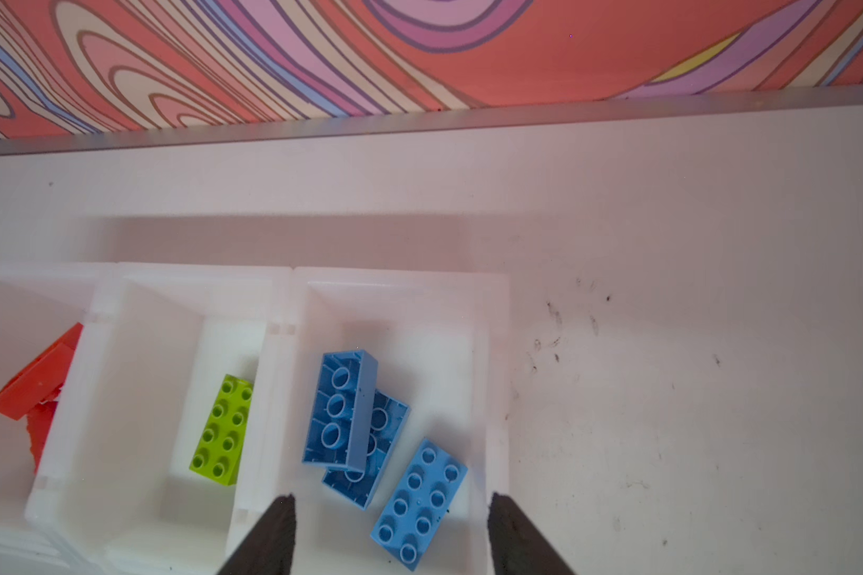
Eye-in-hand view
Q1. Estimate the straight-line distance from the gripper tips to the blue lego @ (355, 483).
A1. Approx. 5.5 inches.

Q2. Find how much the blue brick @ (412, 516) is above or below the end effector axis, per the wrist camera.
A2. Down: 4.3 inches.

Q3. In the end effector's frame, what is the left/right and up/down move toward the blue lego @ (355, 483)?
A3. Left: 0.7 inches, down: 4.0 inches.

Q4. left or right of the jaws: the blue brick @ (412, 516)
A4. Right.

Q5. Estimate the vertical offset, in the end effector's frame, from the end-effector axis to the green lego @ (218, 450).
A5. Down: 3.8 inches.

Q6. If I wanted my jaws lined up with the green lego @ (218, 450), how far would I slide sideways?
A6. Left: 4.4 inches.

